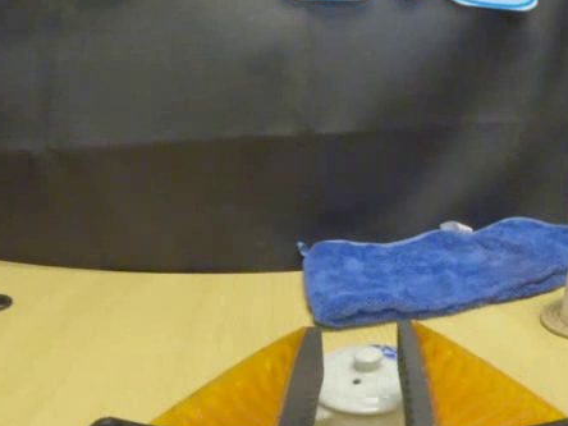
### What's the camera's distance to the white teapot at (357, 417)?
15.5 cm

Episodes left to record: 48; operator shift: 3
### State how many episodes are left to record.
There are 48 episodes left to record.

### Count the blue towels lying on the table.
One

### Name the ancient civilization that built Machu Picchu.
The Inca

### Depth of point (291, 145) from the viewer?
47.5 cm

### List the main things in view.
Blue towel, white lidded pot, gripper fingers, table, dark backdrop

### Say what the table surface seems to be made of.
Light wood or wood-look laminate

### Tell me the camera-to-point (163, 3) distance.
42.2 cm

